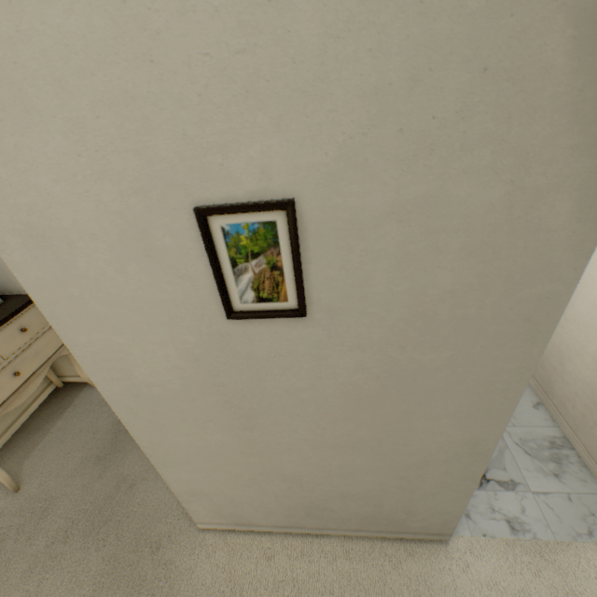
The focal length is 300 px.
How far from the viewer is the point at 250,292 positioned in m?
0.74

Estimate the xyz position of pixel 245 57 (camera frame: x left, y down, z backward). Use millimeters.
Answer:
(85, -390, -482)

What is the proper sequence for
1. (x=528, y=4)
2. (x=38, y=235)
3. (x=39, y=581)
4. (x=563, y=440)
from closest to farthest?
(x=528, y=4), (x=38, y=235), (x=39, y=581), (x=563, y=440)

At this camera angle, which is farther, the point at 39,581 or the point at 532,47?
the point at 39,581

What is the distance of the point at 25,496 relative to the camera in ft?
6.36

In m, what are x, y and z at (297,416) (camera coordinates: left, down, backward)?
(0.00, 0.41, -1.03)

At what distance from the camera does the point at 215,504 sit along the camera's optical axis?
4.91 ft

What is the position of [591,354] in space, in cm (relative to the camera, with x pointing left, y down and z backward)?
(-166, 31, -169)

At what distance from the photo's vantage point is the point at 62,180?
618 mm

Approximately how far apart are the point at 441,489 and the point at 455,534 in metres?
0.58

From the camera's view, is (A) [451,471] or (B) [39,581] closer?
(A) [451,471]

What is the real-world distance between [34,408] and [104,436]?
819mm

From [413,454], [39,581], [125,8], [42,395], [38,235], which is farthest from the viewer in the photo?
[42,395]

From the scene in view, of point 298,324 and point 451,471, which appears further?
point 451,471

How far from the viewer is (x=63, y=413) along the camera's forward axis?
2.46 m

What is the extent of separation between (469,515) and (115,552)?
195cm

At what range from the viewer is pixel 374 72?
1.58 ft

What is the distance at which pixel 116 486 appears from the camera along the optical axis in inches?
76.1

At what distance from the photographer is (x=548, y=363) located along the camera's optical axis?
204 centimetres

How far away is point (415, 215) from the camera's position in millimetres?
607

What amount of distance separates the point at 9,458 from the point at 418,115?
10.5ft

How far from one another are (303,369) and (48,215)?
0.73m

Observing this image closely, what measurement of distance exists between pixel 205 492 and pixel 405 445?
0.99 m
